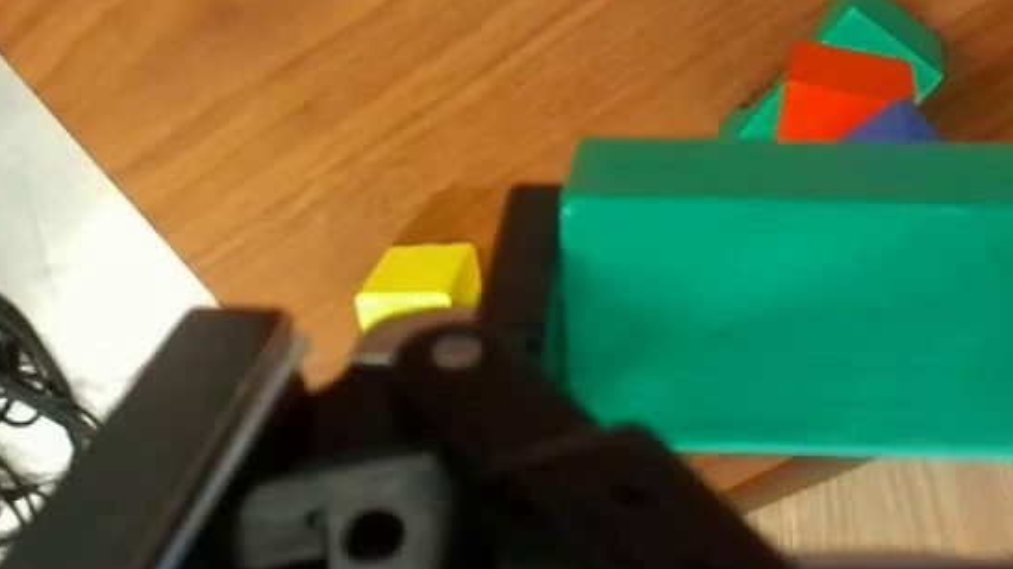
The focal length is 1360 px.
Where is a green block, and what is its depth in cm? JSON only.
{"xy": [867, 23], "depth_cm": 34.6}
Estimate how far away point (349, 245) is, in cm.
43.1
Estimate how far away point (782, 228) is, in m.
0.14
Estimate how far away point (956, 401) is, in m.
0.14
